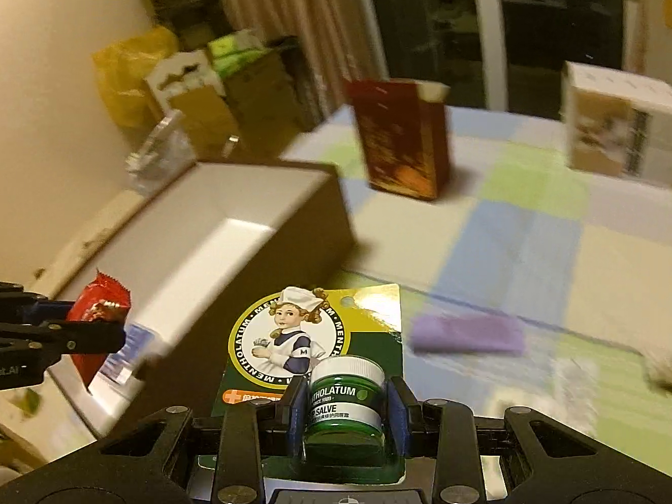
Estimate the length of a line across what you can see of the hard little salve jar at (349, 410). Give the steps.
Physical span ≈ 2.3 cm
Opposite edges: (309, 409), (383, 411)
Span in pixels = √((383 − 309)² + (411 − 409)²) = 74 px
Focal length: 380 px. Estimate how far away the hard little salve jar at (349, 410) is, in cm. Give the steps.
Distance from the camera = focal length × physical span ÷ span in pixels = 380 × 2.3 ÷ 74 = 11.8 cm
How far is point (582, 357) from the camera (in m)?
0.297
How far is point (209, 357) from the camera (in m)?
0.294
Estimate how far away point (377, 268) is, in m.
0.434
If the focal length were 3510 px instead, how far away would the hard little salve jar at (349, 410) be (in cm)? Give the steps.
Distance from the camera = focal length × physical span ÷ span in pixels = 3510 × 2.3 ÷ 74 = 109.1 cm
